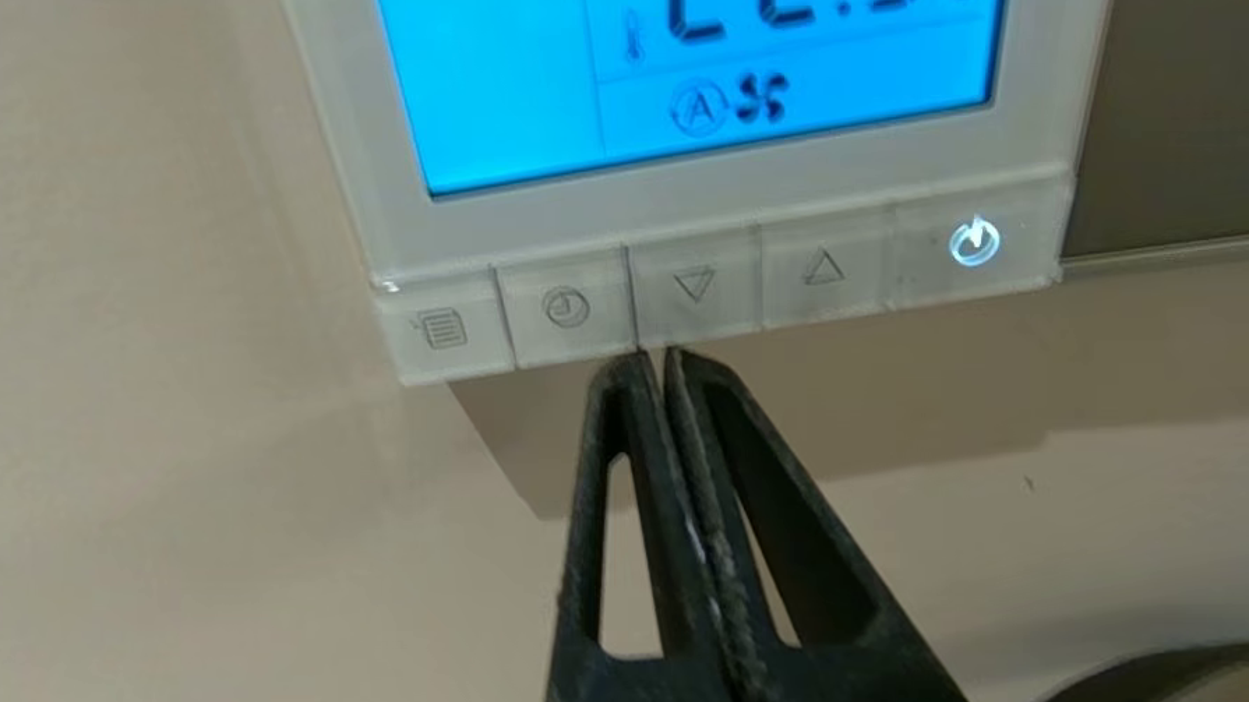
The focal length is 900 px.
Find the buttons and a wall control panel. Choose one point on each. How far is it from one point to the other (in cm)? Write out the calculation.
Buttons: pixel (694, 286), depth ≈ 11.0 cm
Wall control panel: pixel (370, 99), depth ≈ 9.5 cm
Gap in the image plane ≈ 4.1 cm
Depth gap = 11.0 - 9.5 = 1.5 cm
Distance = sqrt(gap in the image plane^2 + depth gap^2) = sqrt(4.1^2 + 1.5^2) = 4.4 cm
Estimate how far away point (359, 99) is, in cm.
9.5
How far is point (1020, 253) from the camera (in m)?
0.11
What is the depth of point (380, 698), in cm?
18.6
